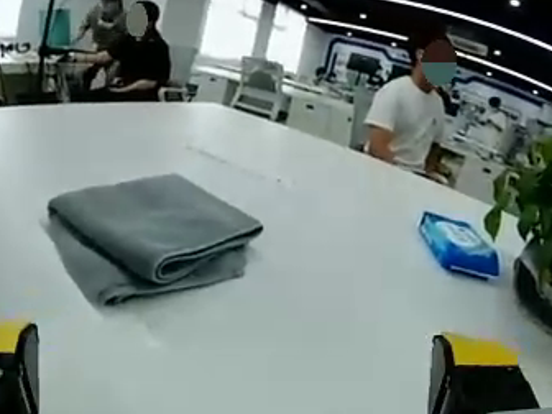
> Which sits further from the lens, the spot at pixel (132, 286) or the spot at pixel (401, 32)? Answer in JSON.
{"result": "spot at pixel (401, 32)"}
> At what distance from the camera does the spot at pixel (191, 105) appear? Measure in meters. Answer in JSON.
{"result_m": 1.240}
> Distance of the spot at pixel (68, 311) from the lens? Measure in meters. Answer in JSON.
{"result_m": 0.233}
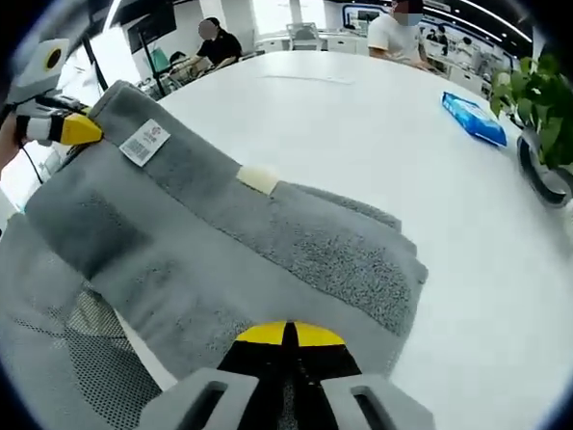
> Which sits further from the lens, the spot at pixel (210, 228) or the spot at pixel (183, 323)? Answer in JSON.
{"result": "spot at pixel (210, 228)"}
> At what distance from the camera does the spot at pixel (238, 273) appear? Measure in meters. Answer in JSON.
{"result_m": 0.137}
> Distance of the spot at pixel (272, 153) from the lens? Measure in meters. Answer in JSON.
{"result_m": 0.233}
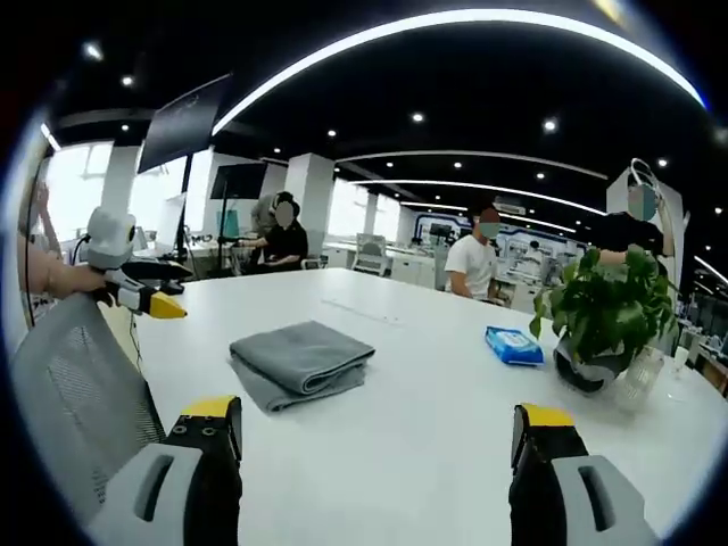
> Which sits further from the lens, the spot at pixel (449, 383) or the spot at pixel (556, 233)? Answer in JSON.
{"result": "spot at pixel (556, 233)"}
> At what distance from the camera does the spot at pixel (451, 440) appear? Measure in meters. Answer in JSON.
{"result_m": 0.240}
> Distance of the spot at pixel (334, 223) from the lens? Measure in meters. Answer in JSON.
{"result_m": 4.768}
